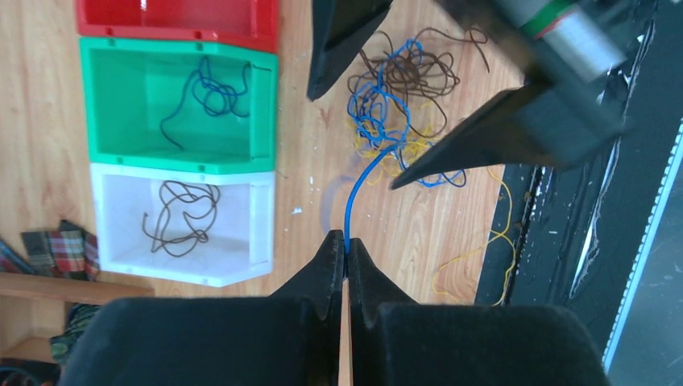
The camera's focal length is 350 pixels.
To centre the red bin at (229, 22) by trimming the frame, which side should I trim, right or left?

Right

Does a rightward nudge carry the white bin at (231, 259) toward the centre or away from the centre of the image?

Toward the centre

